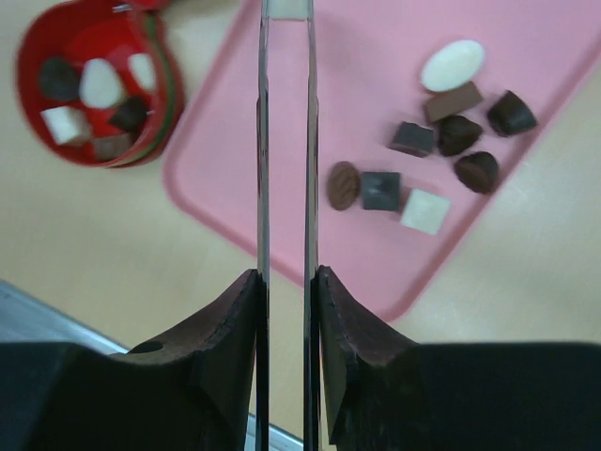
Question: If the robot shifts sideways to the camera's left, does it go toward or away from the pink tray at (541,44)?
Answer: away from

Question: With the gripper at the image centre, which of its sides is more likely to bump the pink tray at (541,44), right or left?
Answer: right

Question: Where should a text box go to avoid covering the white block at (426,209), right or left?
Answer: left

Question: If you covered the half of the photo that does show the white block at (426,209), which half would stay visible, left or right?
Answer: left

